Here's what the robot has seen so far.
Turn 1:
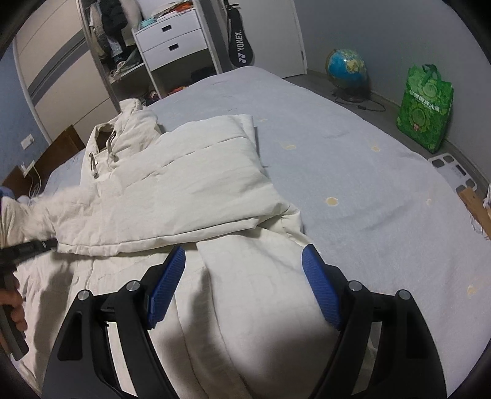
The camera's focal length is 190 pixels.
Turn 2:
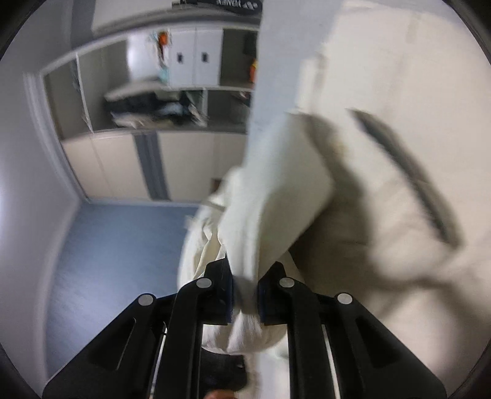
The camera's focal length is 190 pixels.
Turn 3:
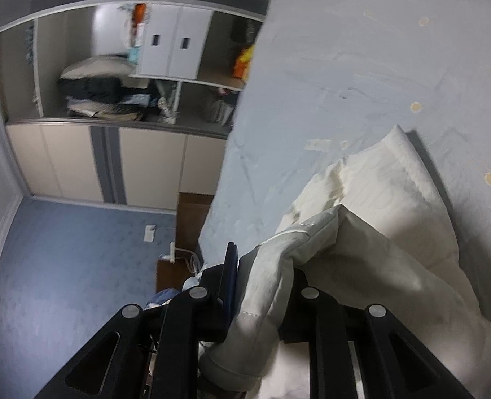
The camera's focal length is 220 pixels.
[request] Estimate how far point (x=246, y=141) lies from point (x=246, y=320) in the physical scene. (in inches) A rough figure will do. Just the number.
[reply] 28
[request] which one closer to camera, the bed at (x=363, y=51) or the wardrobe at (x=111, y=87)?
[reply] bed
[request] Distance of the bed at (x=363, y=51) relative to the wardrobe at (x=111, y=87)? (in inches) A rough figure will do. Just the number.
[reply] 58
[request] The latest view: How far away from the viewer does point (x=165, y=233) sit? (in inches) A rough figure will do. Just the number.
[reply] 79
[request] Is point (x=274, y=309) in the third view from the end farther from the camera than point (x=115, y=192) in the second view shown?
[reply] No
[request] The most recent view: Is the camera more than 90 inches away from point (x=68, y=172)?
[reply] No
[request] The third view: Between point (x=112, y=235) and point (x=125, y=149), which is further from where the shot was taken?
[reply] point (x=112, y=235)
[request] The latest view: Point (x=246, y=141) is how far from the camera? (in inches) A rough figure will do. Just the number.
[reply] 30
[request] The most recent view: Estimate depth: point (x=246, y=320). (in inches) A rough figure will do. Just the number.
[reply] 3
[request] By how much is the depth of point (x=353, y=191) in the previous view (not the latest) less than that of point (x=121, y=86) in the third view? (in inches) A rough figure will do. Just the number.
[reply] 42
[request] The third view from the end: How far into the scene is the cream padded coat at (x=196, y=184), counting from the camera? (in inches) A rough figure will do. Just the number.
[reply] 7
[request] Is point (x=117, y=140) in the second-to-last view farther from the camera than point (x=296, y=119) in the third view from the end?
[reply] Yes
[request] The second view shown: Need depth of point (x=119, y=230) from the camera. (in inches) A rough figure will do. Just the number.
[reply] 71
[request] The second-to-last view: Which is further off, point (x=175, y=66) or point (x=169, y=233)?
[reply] point (x=169, y=233)
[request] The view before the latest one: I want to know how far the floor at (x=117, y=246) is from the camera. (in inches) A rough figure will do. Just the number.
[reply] 67
